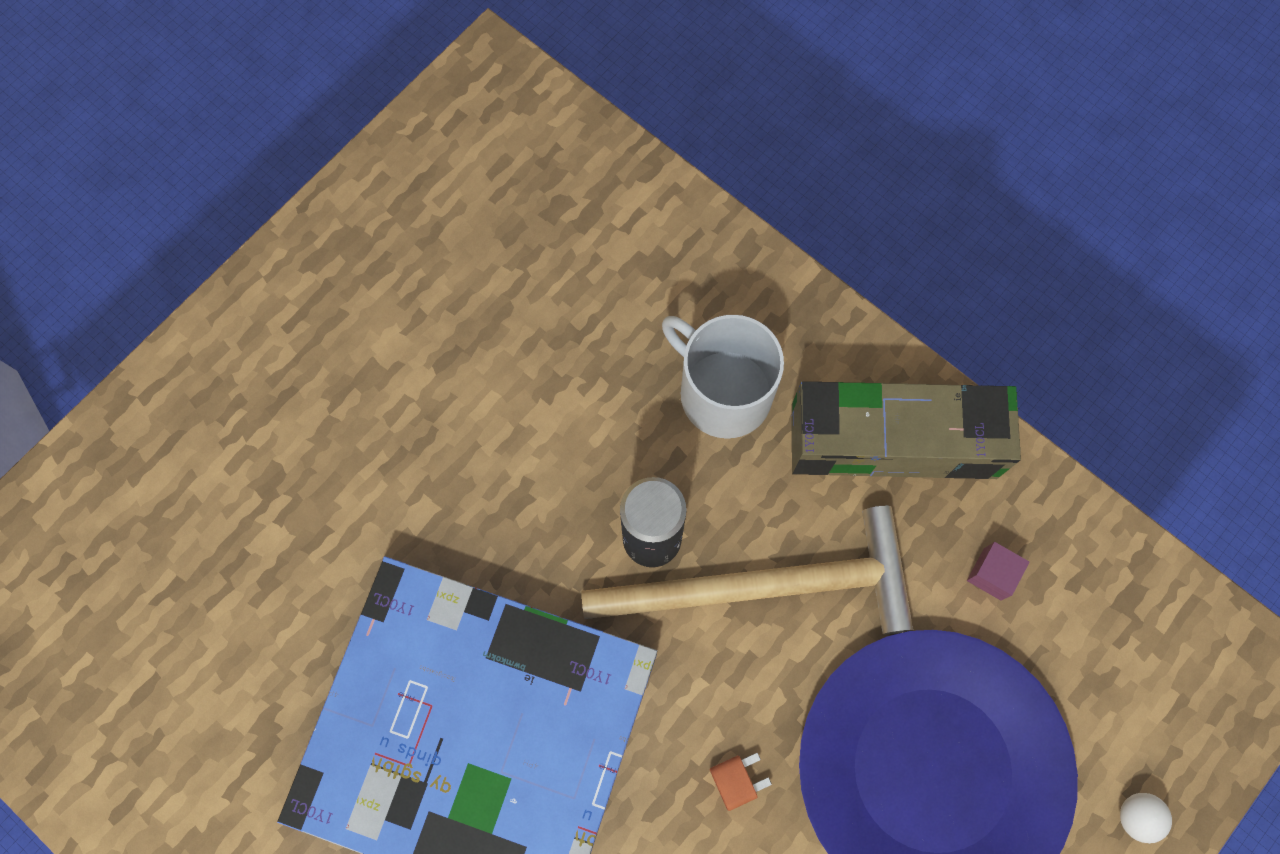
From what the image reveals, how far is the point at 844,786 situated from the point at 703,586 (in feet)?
0.673

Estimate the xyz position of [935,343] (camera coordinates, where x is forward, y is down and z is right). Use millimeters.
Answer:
(2000, -141, 499)

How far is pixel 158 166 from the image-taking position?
2.095 meters

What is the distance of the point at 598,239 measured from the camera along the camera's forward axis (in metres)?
1.151

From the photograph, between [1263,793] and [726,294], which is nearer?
[726,294]

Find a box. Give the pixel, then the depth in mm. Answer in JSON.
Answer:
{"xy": [467, 726], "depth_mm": 984}

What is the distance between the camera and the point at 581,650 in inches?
39.38

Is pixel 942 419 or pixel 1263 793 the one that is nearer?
pixel 942 419

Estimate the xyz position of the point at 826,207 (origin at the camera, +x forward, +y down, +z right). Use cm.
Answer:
(206.9, -38.3, 32.6)

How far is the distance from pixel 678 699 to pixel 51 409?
1409 millimetres

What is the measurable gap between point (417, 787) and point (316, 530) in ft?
0.826

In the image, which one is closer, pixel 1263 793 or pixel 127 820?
pixel 127 820

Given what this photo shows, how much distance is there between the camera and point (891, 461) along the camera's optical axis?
103.1 cm

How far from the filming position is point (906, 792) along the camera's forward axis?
39.61 inches

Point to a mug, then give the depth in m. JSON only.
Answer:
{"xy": [727, 373], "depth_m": 1.109}

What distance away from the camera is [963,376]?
1.111 meters

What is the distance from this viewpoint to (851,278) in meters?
2.032

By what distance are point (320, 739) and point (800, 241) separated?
4.372 ft

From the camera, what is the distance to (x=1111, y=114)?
6.944ft
